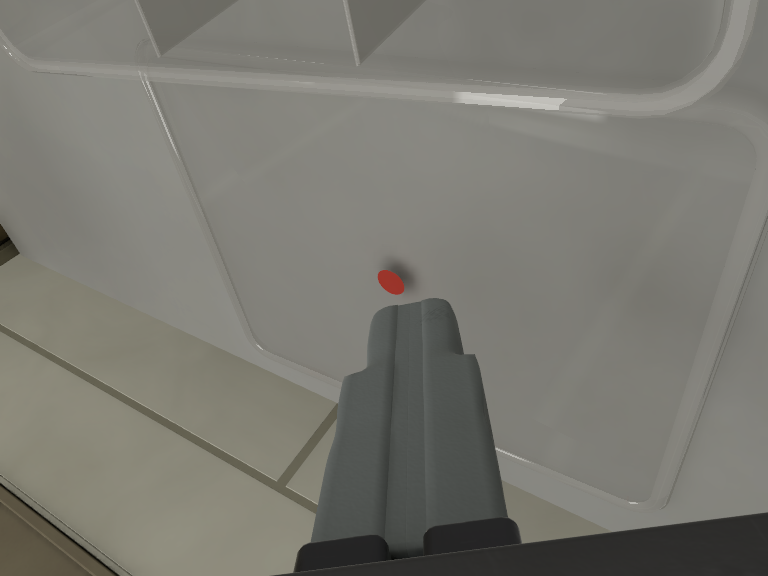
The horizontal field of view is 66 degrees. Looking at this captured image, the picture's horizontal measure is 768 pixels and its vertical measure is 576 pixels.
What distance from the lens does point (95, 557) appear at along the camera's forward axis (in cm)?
120.0

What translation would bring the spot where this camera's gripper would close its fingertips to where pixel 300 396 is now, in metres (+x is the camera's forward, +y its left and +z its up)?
(1.291, 0.213, -0.249)

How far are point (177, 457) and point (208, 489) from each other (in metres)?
0.123

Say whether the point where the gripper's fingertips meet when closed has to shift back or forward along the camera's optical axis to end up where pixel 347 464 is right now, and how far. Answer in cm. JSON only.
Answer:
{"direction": "back", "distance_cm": 5.7}

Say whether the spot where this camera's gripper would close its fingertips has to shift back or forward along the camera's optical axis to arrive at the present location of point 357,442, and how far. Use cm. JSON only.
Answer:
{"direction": "back", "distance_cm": 5.2}

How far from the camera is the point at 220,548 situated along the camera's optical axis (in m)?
1.184

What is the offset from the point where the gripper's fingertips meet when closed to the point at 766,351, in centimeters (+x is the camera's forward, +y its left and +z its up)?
(5.5, -12.4, -0.6)

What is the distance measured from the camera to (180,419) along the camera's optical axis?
142.7 cm

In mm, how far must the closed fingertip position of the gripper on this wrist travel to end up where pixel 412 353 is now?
29

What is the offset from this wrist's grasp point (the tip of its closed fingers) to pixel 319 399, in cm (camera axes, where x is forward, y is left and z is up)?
(127.9, 16.6, -25.4)

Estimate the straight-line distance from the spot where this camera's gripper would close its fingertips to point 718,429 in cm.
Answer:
16.1

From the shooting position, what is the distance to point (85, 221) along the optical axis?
44.6 cm

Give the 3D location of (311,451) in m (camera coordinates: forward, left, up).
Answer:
(1.329, 0.163, -0.367)

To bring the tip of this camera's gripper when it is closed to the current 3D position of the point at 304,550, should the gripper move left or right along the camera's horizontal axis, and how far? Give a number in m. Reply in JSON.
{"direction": "left", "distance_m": 0.020}

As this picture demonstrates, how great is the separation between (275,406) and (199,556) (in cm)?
36.9

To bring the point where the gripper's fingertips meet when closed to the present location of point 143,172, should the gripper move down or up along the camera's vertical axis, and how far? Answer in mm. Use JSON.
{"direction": "up", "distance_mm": 85}

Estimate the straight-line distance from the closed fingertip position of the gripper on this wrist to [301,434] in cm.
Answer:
126.8

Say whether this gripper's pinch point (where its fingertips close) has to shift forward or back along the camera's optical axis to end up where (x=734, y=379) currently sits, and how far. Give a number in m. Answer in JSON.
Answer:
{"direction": "forward", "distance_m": 0.069}

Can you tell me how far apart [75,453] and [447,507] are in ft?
5.033

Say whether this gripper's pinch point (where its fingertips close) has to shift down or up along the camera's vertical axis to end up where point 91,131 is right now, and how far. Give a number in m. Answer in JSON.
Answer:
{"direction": "up", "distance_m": 0.110}
